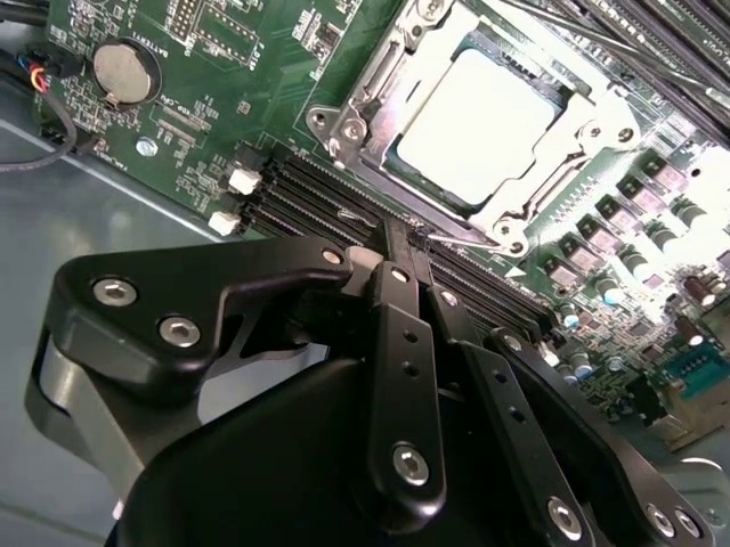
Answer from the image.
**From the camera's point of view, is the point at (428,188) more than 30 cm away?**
no

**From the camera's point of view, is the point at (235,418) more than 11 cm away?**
no

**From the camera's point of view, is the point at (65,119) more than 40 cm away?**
no

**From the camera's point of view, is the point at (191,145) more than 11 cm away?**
yes

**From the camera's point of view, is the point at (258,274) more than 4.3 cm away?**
yes

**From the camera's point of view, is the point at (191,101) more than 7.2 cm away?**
yes

